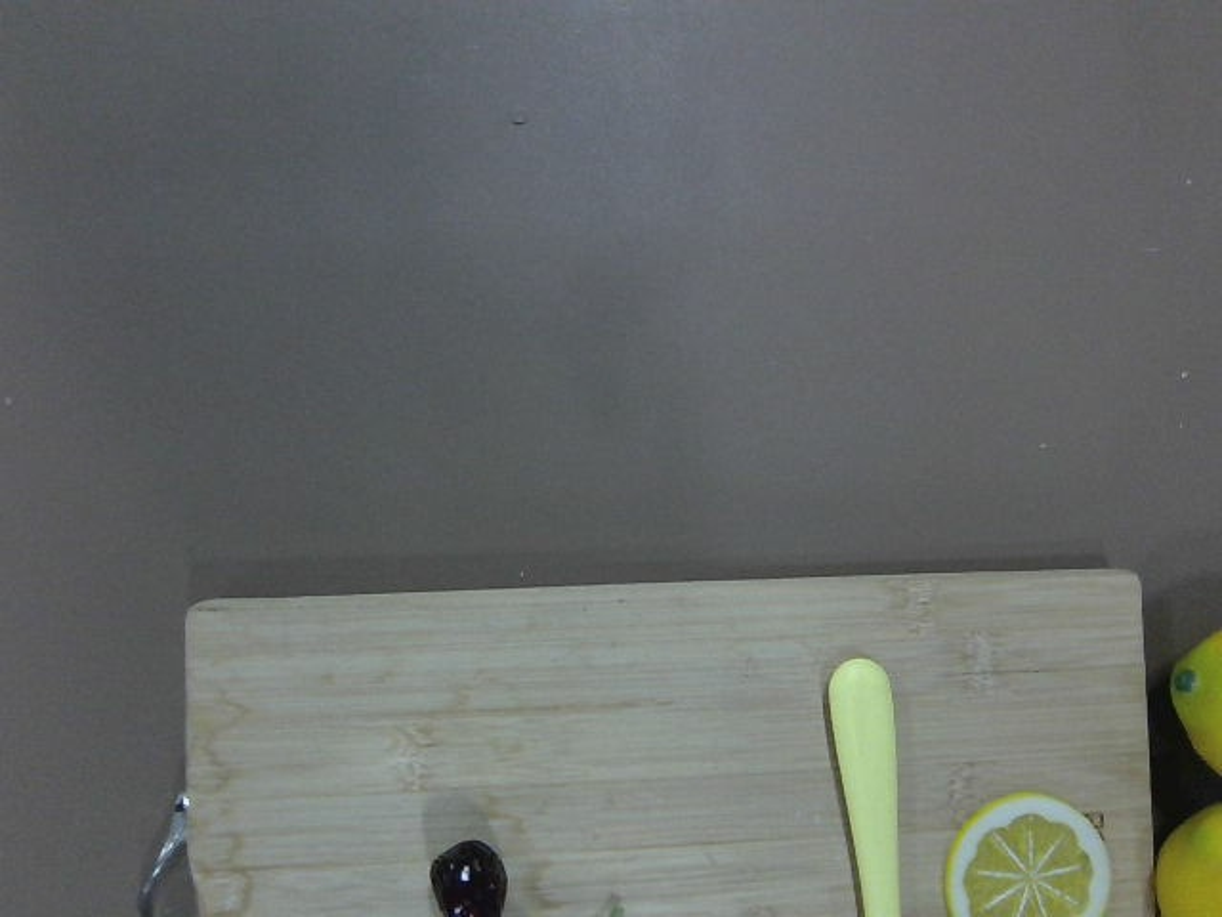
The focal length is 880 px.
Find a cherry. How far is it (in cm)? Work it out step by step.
Pixel: (470, 879)
Edge pixels: (430, 877), (506, 877)
Apparent size = 506 - 430 = 76 px
Physical size ≈ 2.4 cm
Distance = focal length * physical size / apparent size = 880 * 2.4 / 76 = 27.8 cm
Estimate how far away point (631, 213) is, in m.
0.32
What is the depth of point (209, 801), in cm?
28.3
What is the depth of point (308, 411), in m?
0.31
